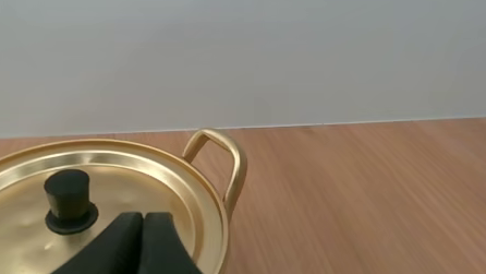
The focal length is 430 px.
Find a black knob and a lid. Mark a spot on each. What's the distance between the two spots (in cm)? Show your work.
Black knob: pixel (73, 213), depth ≈ 20.6 cm
Lid: pixel (13, 221), depth ≈ 21.8 cm
Difference across the image ≈ 3.5 cm
Depth difference = 21.8 - 20.6 = 1.2 cm
Total distance = √(difference across the image² + depth difference²) = √(3.5² + 1.2²) = 3.7 cm
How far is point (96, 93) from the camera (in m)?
0.42
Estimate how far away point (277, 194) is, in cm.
36.2
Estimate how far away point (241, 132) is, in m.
0.45
